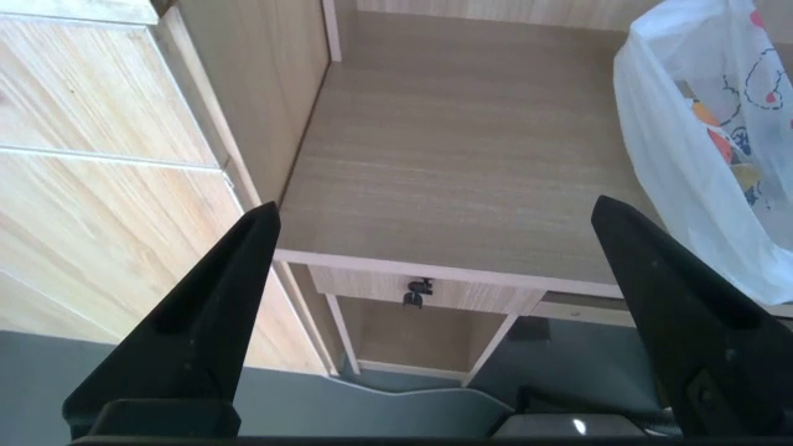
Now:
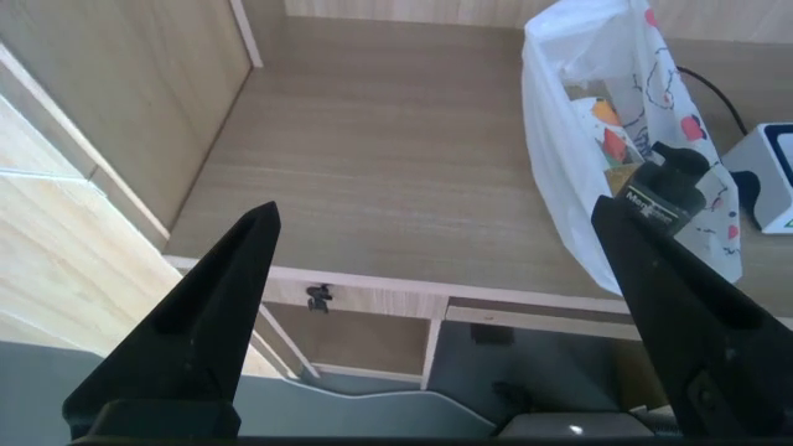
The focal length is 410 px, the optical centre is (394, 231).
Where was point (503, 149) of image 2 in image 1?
[592, 147]
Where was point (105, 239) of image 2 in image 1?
[210, 231]
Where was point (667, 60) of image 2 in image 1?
[775, 60]
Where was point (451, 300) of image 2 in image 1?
[547, 294]
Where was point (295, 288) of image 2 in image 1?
[391, 282]
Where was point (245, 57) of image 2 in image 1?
[326, 51]
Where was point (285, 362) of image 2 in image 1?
[331, 358]
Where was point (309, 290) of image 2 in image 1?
[411, 285]
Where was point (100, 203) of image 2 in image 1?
[224, 194]
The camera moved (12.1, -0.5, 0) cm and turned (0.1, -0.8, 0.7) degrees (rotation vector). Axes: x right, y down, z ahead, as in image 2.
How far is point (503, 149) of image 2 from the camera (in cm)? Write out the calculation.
Match in image 1: (592, 147)
Lens distortion: small
With the camera's turn undone = (592, 147) rotated by (-0.1, 0.8, -0.7) degrees = (598, 145)
Disparity in x = 598 − 503 = 95 px
Pixels from centre = 598 − 394 = 204 px
Depth = (focal length × move right − pixels from centre × move ahead) / disparity = (410 × 12.1 − 204 × 0) / 95 = (4961 − 0) / 95 = 4961 / 95 = 52.2 cm
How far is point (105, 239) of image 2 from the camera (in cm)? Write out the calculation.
Match in image 1: (210, 231)
Lens distortion: small
With the camera's turn undone = (210, 231) rotated by (-0.1, 0.8, -0.7) degrees = (217, 234)
Disparity in x = 217 − 105 = 112 px
Pixels from centre = 217 − 394 = -177 px
Depth = (focal length × move right − pixels from centre × move ahead) / disparity = (410 × 12.1 − (-177) × 0) / 112 = (4961 − 0) / 112 = 4961 / 112 = 44.3 cm
